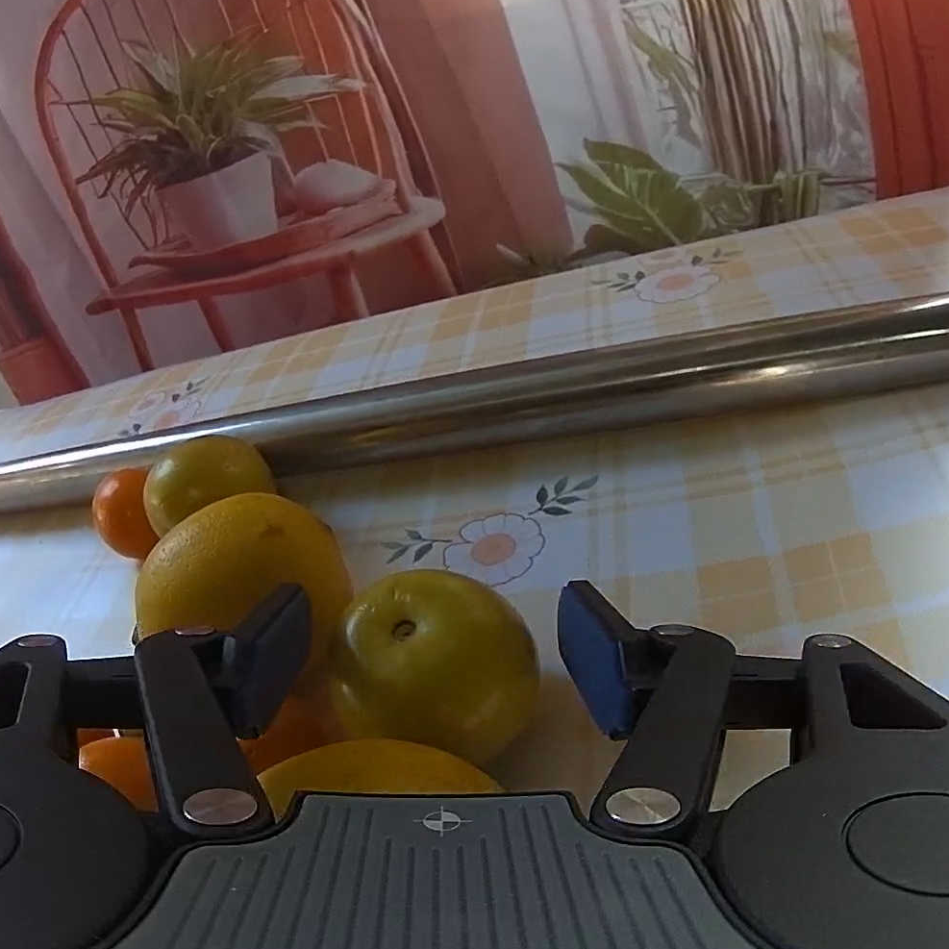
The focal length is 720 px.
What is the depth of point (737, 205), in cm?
55.9
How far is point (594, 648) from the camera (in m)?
0.106
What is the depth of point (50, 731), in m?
0.065
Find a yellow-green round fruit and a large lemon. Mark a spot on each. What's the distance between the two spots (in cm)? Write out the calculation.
Yellow-green round fruit: at (431, 661), depth ≈ 14.0 cm
Large lemon: at (234, 552), depth ≈ 17.4 cm
Gap across the image ≈ 5.2 cm
Depth gap = 17.4 - 14.0 = 3.4 cm
Straight-line distance = √(gap across the image² + depth gap²) = √(5.2² + 3.4²) = 6.2 cm
